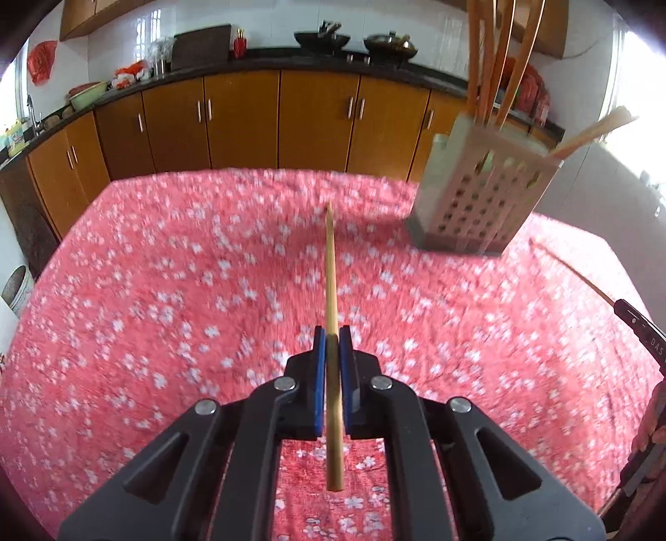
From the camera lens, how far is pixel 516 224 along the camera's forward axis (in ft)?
0.750

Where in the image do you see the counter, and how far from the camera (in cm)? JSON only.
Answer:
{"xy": [125, 291], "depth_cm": 17.5}

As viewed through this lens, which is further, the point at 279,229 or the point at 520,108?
the point at 520,108

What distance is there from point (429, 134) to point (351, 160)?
47.6 centimetres

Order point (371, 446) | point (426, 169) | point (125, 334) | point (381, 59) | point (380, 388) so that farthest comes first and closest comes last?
1. point (381, 59)
2. point (426, 169)
3. point (125, 334)
4. point (371, 446)
5. point (380, 388)

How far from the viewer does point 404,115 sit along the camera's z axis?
112.1cm

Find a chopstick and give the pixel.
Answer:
(332,283)

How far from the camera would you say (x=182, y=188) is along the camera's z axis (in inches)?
11.22

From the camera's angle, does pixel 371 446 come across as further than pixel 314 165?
No

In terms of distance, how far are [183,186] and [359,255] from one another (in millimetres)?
251

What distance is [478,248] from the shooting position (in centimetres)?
25.5

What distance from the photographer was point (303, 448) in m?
0.124

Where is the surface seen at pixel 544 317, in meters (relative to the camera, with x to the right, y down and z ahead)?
(0.237, 0.051, 0.210)

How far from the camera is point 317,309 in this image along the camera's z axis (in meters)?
0.193

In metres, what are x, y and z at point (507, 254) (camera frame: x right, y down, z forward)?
(0.228, -0.022, 0.276)

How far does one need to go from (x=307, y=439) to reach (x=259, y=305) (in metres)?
0.134

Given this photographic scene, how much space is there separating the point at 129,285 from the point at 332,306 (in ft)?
0.623

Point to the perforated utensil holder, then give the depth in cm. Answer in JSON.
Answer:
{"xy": [479, 200], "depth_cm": 20.6}

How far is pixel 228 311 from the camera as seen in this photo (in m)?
0.181

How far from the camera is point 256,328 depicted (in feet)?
0.575
